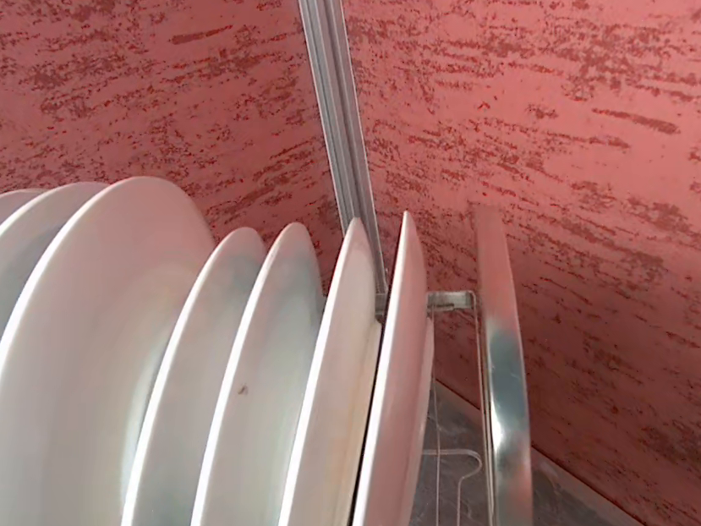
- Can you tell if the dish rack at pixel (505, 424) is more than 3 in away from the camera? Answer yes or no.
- Yes.
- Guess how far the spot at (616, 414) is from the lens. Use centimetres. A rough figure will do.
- The spot at (616, 414) sits about 52 cm away.
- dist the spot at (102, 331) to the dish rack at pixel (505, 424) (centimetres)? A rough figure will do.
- I'd say 13 cm.
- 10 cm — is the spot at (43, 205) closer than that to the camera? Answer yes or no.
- No.
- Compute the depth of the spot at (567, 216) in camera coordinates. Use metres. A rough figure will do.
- About 0.48 m.
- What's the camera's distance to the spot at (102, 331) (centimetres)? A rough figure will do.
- 19 cm or so.
